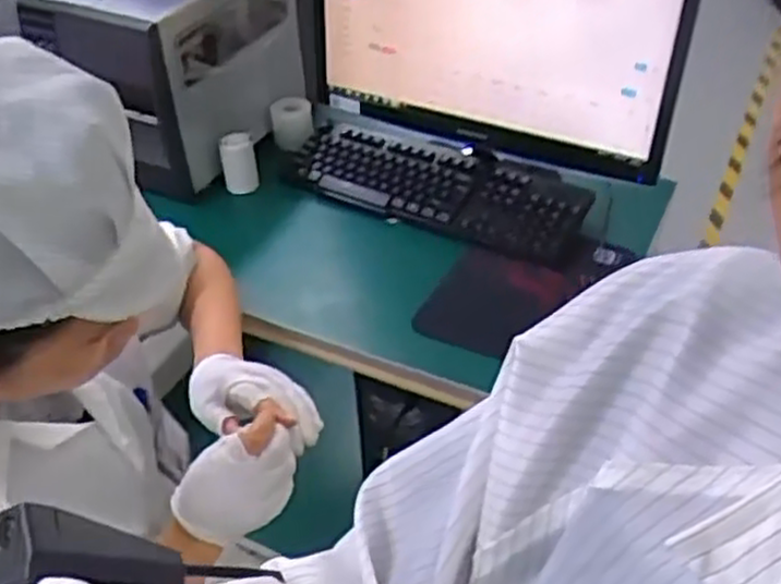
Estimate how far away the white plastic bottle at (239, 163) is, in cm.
122.4
